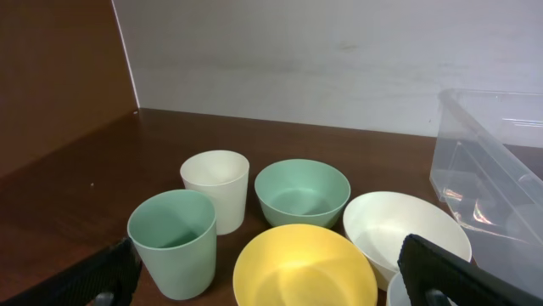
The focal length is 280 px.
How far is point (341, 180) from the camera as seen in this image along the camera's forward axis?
366mm

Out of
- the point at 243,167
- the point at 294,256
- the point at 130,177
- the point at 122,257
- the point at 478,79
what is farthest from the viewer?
the point at 478,79

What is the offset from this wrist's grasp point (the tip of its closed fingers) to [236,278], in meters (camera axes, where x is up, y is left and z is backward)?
(-0.072, 0.030, -0.138)

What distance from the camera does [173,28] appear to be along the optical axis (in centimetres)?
61.6

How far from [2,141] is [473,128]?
2.231 feet

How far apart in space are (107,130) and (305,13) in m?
0.495

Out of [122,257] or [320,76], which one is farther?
[320,76]

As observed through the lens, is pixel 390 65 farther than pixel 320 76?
No

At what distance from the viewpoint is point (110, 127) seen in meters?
0.630

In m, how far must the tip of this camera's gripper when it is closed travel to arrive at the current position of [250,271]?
0.180

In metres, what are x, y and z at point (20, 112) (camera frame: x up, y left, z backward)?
(0.072, 0.440, -0.476)

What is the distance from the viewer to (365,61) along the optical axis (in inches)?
21.43

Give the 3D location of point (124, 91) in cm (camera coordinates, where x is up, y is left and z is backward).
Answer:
(15.7, 37.2, -68.6)

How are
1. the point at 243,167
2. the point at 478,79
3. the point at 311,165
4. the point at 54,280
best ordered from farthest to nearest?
the point at 478,79
the point at 311,165
the point at 243,167
the point at 54,280

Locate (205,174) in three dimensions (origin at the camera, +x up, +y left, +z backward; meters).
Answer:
(-0.026, 0.085, -0.350)

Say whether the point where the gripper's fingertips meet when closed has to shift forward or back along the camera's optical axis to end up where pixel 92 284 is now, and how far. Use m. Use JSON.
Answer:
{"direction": "back", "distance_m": 0.024}

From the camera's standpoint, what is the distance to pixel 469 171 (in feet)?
0.999

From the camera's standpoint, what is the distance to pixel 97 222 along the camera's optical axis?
0.358 meters

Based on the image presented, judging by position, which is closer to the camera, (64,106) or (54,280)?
(54,280)

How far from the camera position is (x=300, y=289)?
26.8cm

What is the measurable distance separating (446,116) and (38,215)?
1.850 ft

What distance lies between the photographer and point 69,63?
1.795ft

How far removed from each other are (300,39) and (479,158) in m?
0.397

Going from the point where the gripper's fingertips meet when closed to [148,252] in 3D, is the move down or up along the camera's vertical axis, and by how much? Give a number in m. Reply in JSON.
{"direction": "down", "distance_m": 0.044}

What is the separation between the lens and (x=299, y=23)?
545mm

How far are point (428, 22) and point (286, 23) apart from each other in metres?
0.261

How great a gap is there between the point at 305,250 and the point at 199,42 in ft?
1.698
